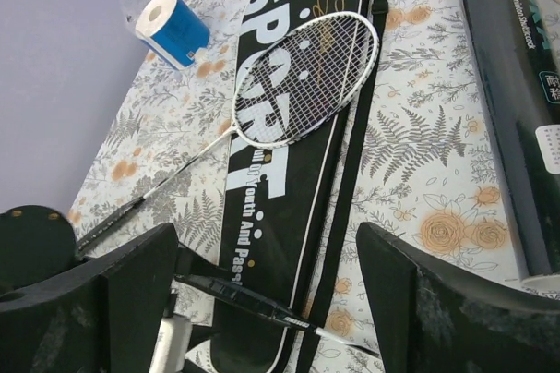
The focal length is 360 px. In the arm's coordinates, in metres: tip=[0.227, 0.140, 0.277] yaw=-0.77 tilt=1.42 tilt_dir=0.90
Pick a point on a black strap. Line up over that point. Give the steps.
Black strap: at (321, 306)
Spot straight below the gripper: (417, 319)
Offset right in the image ≈ -0.097 m
Offset up in the image ≈ 0.023 m
Image right, in the arm's axes = (cos(yaw), sin(yaw)) = (cos(-0.77), sin(-0.77)) = (0.718, -0.696)
Image up, in the arm's axes = (-sin(yaw), cos(yaw)) = (0.696, 0.718)
Move = offset right × image right + offset up × image up = -0.097 × (0.718, -0.696) + 0.023 × (0.696, 0.718) = (-0.054, 0.084) m
Target = tip + move = (0.227, 0.140) + (-0.054, 0.084) = (0.173, 0.224) m
Length of the move = √((-0.054)² + 0.084²) = 0.100 m
Lined up already (within 0.02 m)? 0.100 ≥ 0.02, so no
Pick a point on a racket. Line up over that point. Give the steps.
Racket: at (311, 73)
Spot straight below the gripper: (417, 319)
Offset right in the image ≈ -0.072 m
Offset up in the image ≈ 0.345 m
Image right, in the arm's axes = (cos(yaw), sin(yaw)) = (cos(-0.77), sin(-0.77)) = (0.718, -0.696)
Image up, in the arm's axes = (-sin(yaw), cos(yaw)) = (0.696, 0.718)
Move = offset right × image right + offset up × image up = -0.072 × (0.718, -0.696) + 0.345 × (0.696, 0.718) = (0.188, 0.298) m
Target = tip + move = (0.227, 0.140) + (0.188, 0.298) = (0.415, 0.438) m
Length of the move = √(0.188² + 0.298²) = 0.352 m
Lined up already (within 0.02 m)? 0.352 ≥ 0.02, so no
